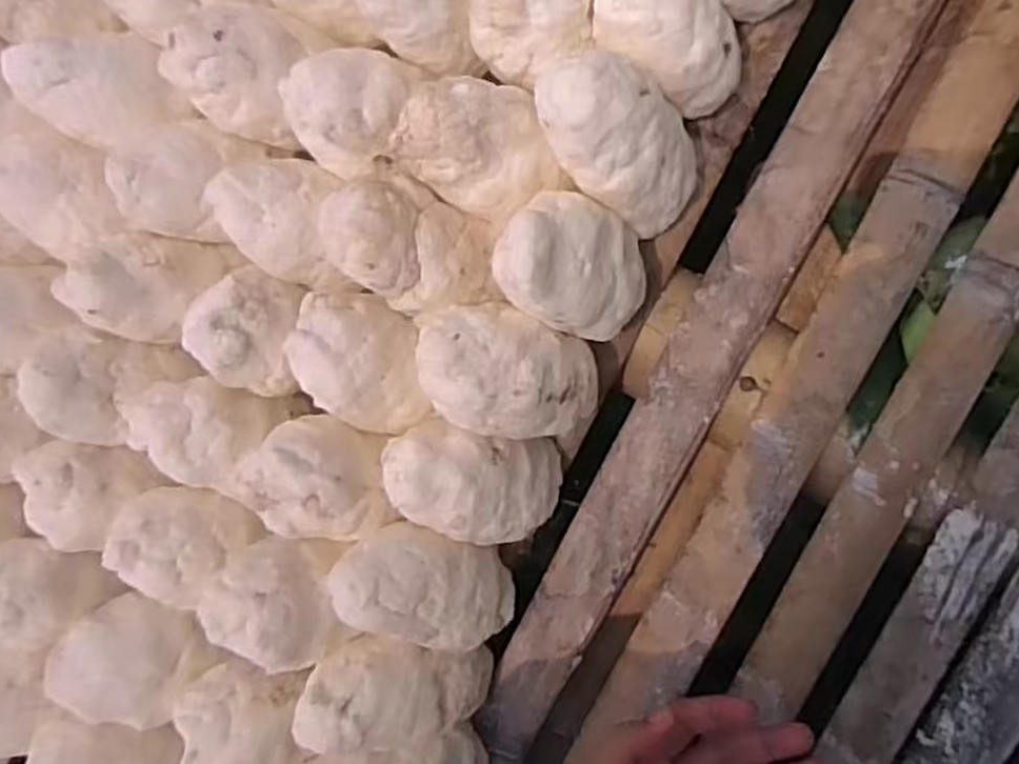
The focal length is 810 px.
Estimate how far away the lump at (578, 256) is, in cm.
41.7
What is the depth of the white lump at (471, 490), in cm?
45.4
